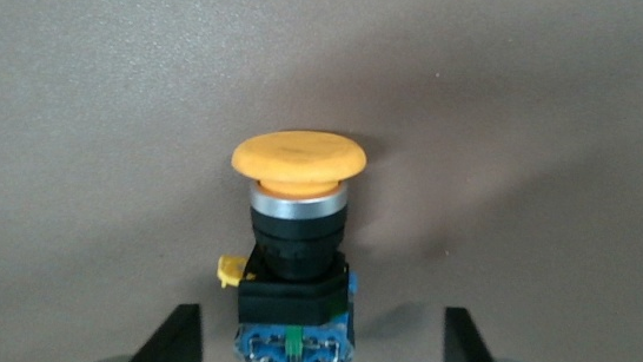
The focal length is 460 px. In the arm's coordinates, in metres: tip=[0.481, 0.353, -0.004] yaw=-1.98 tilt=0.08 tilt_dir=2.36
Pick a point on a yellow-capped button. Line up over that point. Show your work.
Yellow-capped button: pixel (295, 164)
Where the gripper would land: (326, 321)
Error right in the image ≈ -0.006 m
Error up in the image ≈ 0.063 m
Image right, in the arm's axes = (cos(yaw), sin(yaw)) = (cos(-1.98), sin(-1.98)) = (-0.398, -0.917)
Image up, in the arm's axes = (-sin(yaw), cos(yaw)) = (0.917, -0.398)
Move = error right · image right + error up · image up = -0.006 · (-0.398, -0.917) + 0.063 · (0.917, -0.398) = (0.060, -0.020) m
Goal = tip + move = (0.481, 0.353) + (0.060, -0.020) = (0.541, 0.333) m
Distance to move = √(0.060² + (-0.020)²) = 0.063 m
Lined up already (within 0.02 m)? 0.063 ≥ 0.02, so no
